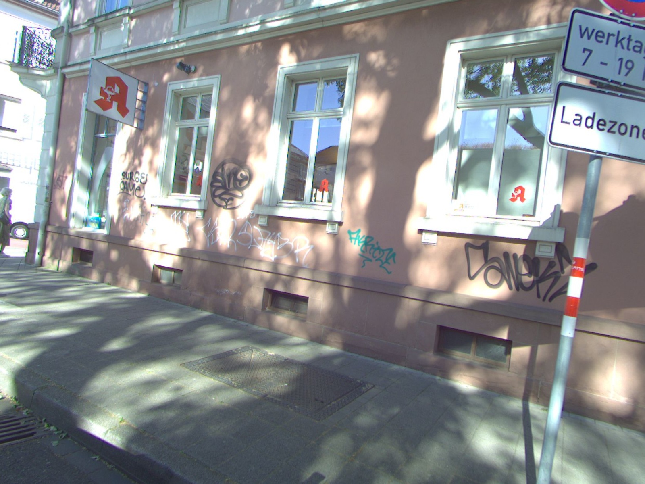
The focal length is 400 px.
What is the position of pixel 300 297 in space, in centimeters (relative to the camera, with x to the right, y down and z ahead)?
(-30, 74, 548)

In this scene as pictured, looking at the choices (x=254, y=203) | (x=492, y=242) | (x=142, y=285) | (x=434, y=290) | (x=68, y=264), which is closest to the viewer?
(x=492, y=242)

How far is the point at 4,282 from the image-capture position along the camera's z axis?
286 inches

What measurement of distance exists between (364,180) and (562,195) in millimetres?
2207

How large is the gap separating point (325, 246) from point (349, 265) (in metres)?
0.43

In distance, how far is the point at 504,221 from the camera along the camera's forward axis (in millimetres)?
4224

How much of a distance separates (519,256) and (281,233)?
3.10m

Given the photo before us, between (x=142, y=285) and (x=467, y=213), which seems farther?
(x=142, y=285)

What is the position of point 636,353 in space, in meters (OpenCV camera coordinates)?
(2.75, 0.94, 3.33)

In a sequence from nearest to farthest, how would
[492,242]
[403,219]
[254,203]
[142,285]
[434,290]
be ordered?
1. [492,242]
2. [434,290]
3. [403,219]
4. [254,203]
5. [142,285]

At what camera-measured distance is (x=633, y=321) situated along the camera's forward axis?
3.42 metres

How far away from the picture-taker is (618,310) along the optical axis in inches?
138

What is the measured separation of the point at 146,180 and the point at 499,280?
619cm

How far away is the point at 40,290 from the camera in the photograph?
6.84 meters

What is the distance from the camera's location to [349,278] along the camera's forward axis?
4.91m

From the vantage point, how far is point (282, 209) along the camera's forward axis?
18.3 feet

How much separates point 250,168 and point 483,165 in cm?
327

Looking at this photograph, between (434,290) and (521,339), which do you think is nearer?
(521,339)

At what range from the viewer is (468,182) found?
4.91 meters

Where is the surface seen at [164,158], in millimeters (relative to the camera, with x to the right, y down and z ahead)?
(-2787, -1413, 7223)

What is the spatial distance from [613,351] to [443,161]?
244 centimetres

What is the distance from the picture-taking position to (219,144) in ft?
21.2

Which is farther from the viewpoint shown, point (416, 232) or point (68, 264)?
point (68, 264)
